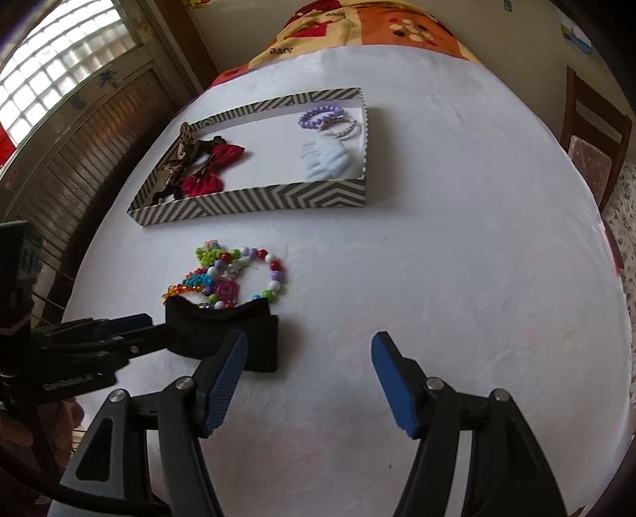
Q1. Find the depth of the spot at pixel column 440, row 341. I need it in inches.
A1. 6.0 inches

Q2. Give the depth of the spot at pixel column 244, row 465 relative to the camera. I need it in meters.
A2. 0.140 meters

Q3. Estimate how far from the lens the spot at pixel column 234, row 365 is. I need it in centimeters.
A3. 9.8 centimeters

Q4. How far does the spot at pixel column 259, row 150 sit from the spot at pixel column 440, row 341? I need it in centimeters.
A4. 31.4 centimeters

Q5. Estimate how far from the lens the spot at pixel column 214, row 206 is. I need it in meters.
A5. 0.245 meters

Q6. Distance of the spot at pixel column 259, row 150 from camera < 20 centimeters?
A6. No

